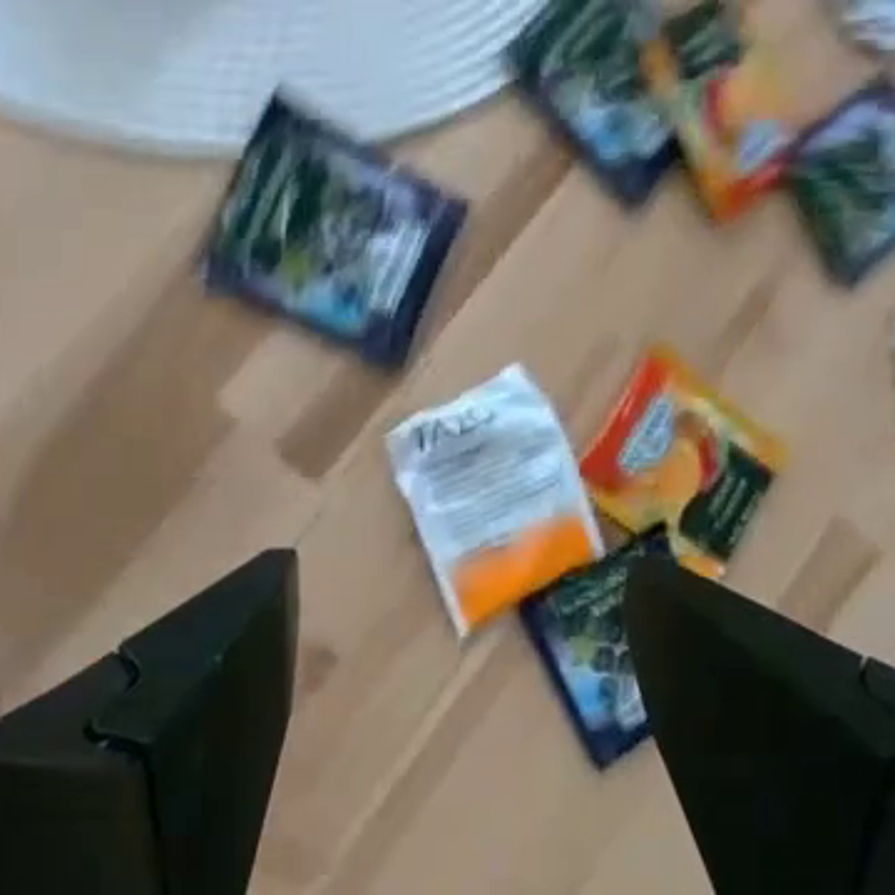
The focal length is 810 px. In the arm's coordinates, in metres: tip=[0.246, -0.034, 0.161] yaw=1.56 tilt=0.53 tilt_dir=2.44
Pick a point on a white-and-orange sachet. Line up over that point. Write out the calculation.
White-and-orange sachet: pixel (483, 495)
Where the gripper would land: (265, 534)
Gap right in the image ~ 0.076 m
Gap up in the image ~ 0.013 m
Image right, in the arm's axes = (cos(yaw), sin(yaw)) = (cos(1.56), sin(1.56)) = (0.011, 1.000)
Image up, in the arm's axes = (-sin(yaw), cos(yaw)) = (-1.000, 0.011)
Move = gap right * image right + gap up * image up = 0.076 * (0.011, 1.000) + 0.013 * (-1.000, 0.011) = (-0.012, 0.076) m
New position = tip + move = (0.246, -0.034) + (-0.012, 0.076) = (0.234, 0.042) m
Length of the move = sqrt((-0.012)**2 + 0.076**2) = 0.077 m
Already lined up (within 0.02 m)? 0.077 >= 0.02, so no
